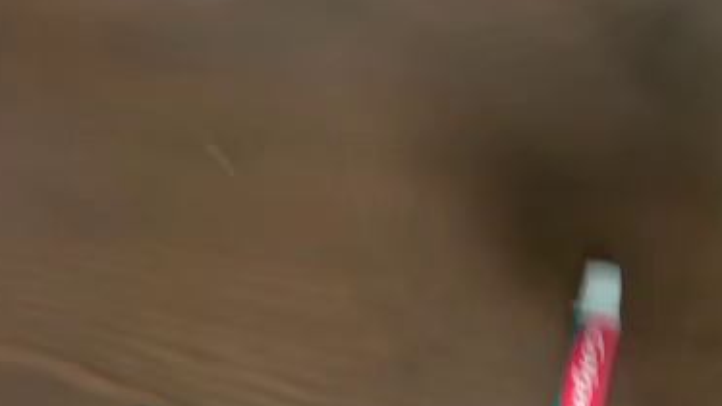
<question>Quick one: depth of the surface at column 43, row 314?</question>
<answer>40.5cm.</answer>
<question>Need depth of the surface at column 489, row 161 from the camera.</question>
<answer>34.2cm.</answer>
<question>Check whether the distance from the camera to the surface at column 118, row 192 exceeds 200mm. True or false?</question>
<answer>True.</answer>
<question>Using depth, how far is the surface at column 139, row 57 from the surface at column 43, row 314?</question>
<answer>18.0cm.</answer>
